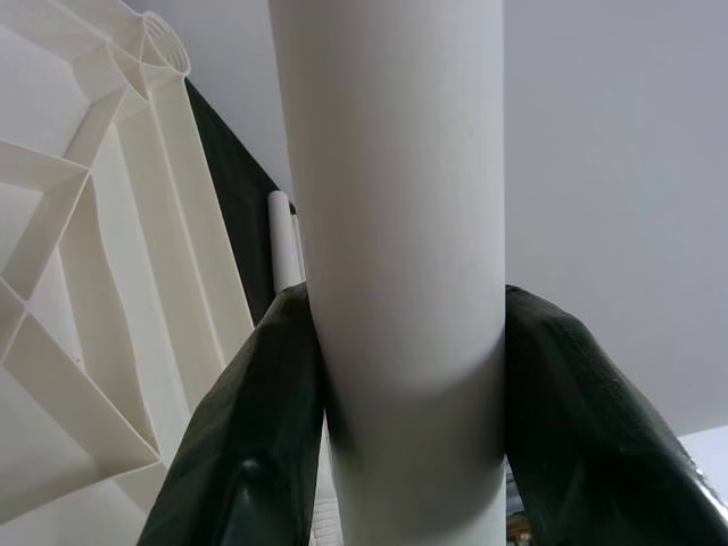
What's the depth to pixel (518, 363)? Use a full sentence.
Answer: The distance from the camera to pixel (518, 363) is 0.071 meters.
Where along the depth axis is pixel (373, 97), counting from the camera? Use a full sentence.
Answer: Pixel (373, 97) has a depth from the camera of 0.061 meters.
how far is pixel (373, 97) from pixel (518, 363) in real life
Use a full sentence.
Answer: Pixel (518, 363) and pixel (373, 97) are 0.044 meters apart.
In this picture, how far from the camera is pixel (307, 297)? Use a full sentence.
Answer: Measured from the camera, pixel (307, 297) is 0.085 meters away.
